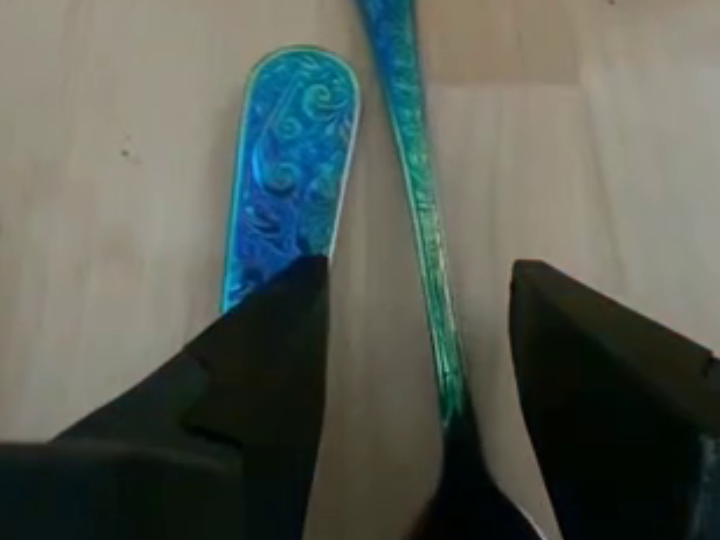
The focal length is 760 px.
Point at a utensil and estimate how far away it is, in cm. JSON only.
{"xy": [300, 115], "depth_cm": 12.4}
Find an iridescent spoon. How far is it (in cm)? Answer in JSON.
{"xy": [475, 536], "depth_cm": 9.9}
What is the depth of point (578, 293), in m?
0.091
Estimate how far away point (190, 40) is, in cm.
13.3
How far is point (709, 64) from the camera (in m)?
0.130
